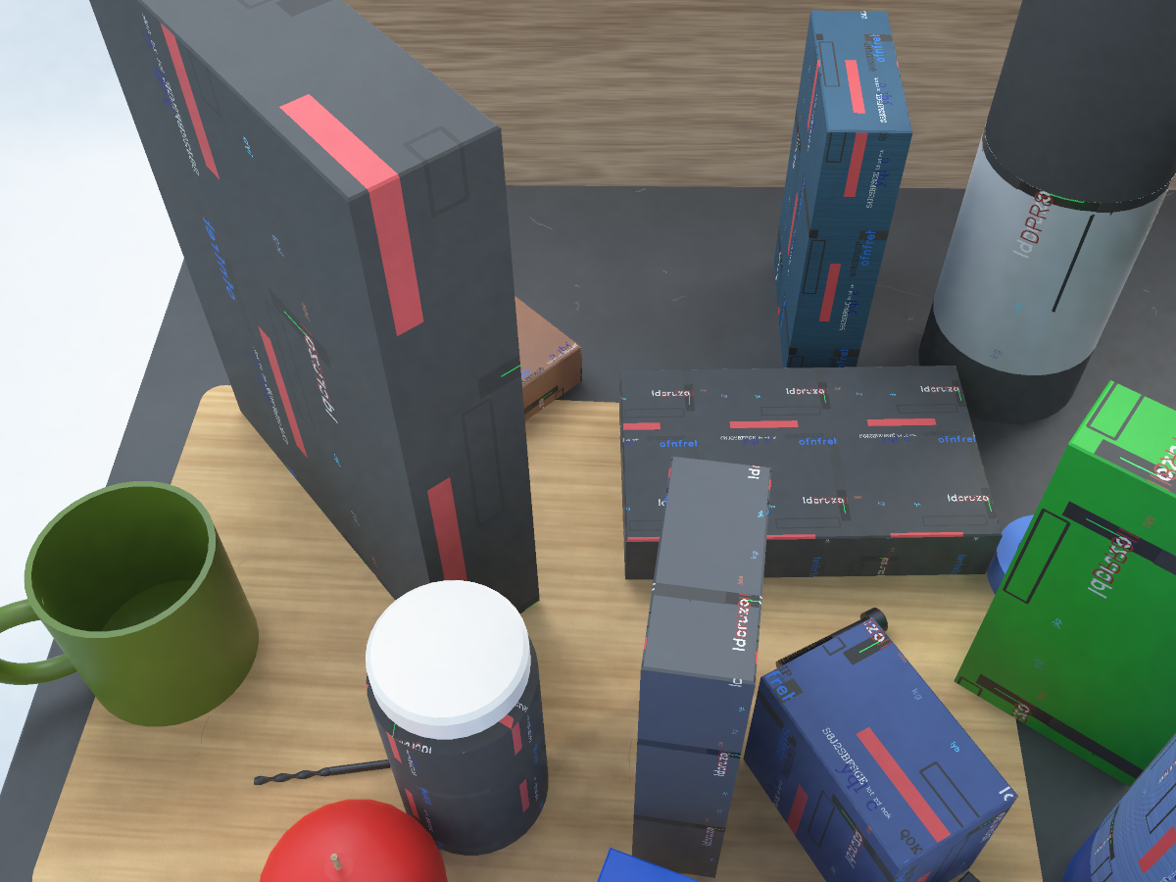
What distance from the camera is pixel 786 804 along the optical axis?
50.8cm

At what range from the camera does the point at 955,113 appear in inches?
36.92

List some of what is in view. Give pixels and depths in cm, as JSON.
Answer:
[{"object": "box", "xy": [832, 459], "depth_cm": 59.7}]

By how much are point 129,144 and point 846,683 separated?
1708 mm

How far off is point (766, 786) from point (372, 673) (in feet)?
0.64

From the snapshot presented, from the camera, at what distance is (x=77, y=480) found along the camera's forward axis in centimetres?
145.7

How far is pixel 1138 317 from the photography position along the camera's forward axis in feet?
2.32

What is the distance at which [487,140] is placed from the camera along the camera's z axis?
0.37 m

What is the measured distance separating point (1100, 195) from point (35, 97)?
6.101ft

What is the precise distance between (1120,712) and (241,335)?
1.380 ft

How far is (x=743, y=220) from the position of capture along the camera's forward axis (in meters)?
0.76

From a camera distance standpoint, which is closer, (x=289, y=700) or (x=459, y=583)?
(x=459, y=583)

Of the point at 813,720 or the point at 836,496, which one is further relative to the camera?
the point at 836,496

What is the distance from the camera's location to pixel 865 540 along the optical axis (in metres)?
0.57

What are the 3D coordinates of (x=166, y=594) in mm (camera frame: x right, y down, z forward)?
(-207, 75, 589)

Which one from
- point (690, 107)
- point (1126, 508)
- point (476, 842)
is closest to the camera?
point (1126, 508)

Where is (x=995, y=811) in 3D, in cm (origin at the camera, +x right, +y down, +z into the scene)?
(15.0, 13.7, 44.2)

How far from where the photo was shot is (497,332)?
43.3 centimetres
